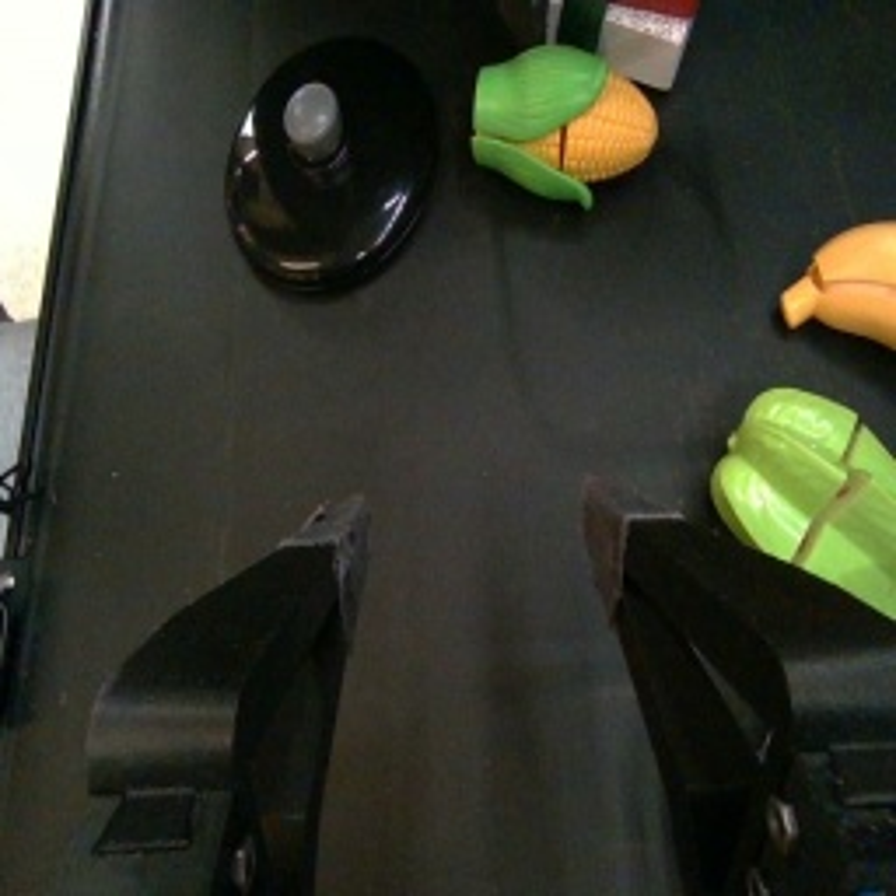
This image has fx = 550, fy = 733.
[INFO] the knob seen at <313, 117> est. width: 0.03m.
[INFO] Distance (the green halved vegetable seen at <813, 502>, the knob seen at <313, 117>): 0.24m.
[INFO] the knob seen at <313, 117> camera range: 0.26m.
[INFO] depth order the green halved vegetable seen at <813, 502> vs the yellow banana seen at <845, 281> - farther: The yellow banana.
